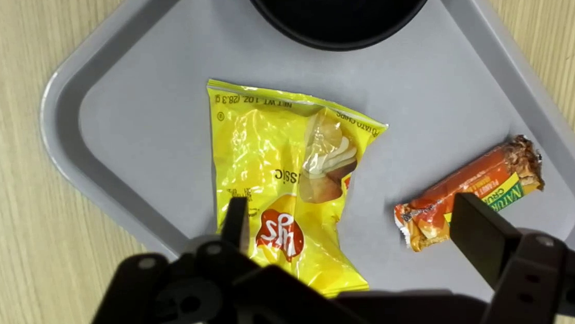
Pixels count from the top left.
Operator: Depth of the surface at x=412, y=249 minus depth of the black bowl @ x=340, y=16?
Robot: ~2.8 inches
